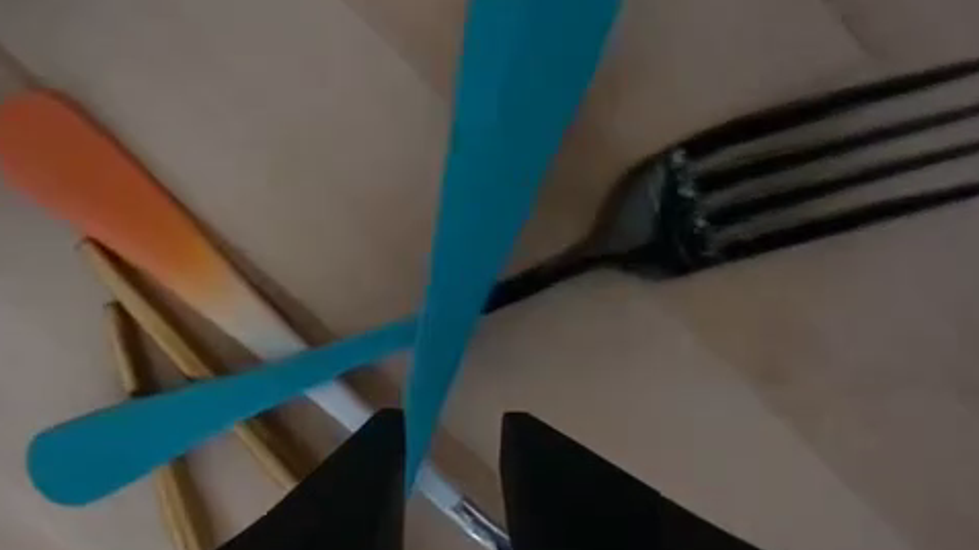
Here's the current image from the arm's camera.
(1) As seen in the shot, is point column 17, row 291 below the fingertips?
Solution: no
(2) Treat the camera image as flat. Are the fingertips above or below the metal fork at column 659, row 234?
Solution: below
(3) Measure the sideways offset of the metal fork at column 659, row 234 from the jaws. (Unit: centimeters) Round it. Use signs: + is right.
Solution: +3
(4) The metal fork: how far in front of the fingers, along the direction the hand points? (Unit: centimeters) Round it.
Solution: 1
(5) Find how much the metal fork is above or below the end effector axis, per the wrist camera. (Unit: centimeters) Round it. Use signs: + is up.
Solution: +3
